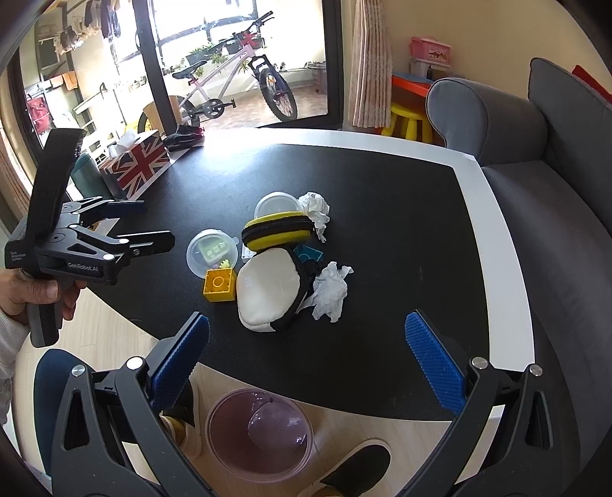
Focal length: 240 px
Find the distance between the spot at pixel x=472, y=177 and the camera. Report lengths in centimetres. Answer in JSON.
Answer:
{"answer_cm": 37.3}
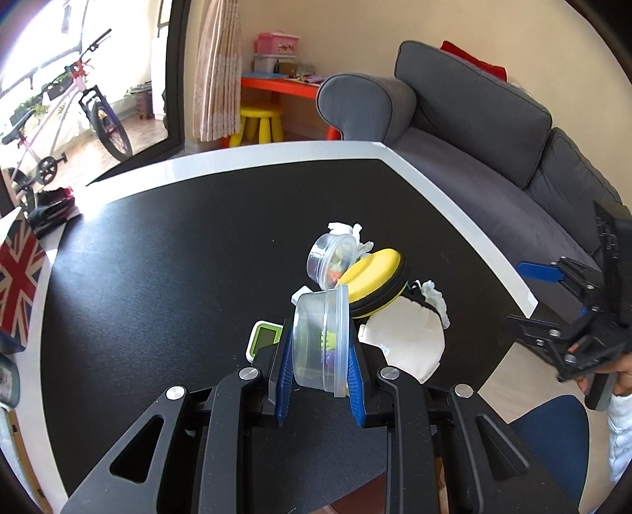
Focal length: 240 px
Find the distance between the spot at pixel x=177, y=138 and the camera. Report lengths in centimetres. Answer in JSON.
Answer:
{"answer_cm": 111.8}
